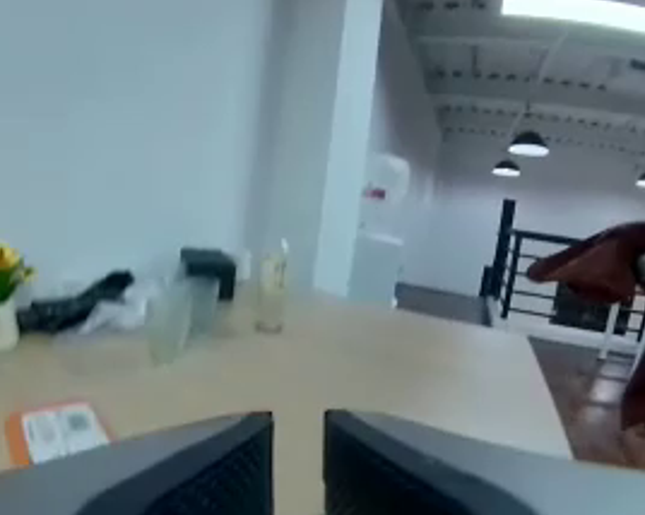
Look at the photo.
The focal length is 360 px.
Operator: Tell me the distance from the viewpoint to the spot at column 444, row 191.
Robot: 489.4 centimeters
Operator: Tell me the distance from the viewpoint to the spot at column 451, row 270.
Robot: 492.7 centimeters
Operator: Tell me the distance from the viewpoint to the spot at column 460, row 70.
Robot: 416.4 centimeters
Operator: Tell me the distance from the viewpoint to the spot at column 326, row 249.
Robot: 158.1 centimeters
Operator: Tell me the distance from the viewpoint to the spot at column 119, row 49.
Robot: 72.1 centimeters
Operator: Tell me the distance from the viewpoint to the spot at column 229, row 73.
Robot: 112.4 centimeters
